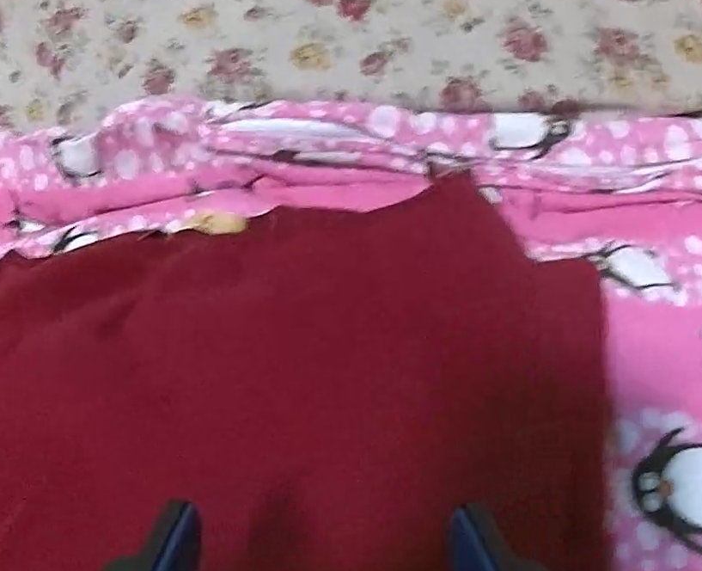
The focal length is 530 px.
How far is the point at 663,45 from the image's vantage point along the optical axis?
0.28m

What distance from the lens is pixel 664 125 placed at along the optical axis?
10.98 inches

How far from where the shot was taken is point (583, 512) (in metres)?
0.14

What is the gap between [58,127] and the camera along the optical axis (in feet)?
1.19

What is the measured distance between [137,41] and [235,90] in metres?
0.11

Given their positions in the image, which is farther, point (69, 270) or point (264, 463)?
point (69, 270)

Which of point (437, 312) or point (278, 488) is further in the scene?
point (437, 312)

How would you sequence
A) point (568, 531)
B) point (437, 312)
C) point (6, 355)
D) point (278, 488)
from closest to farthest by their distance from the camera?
point (568, 531) < point (278, 488) < point (437, 312) < point (6, 355)

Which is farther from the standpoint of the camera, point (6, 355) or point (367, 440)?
point (6, 355)

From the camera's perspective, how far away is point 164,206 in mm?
360

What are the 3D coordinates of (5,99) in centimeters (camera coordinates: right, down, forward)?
(-32.4, -19.6, 41.0)

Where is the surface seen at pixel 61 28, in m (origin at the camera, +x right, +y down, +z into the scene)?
(-0.245, -0.239, 0.377)

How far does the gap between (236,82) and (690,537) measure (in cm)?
36.0

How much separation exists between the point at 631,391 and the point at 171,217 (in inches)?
11.96

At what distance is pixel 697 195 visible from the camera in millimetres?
274

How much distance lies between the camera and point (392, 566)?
0.450ft

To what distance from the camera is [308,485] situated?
16.2cm

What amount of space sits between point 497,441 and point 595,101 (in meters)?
0.23

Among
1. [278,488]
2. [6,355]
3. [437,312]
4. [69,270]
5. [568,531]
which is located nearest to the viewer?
[568,531]

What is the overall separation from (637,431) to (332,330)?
0.420ft

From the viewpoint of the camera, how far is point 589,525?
14.0cm

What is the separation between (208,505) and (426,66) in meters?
0.28

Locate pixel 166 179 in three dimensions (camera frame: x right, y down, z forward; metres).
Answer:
(-0.130, -0.079, 0.359)
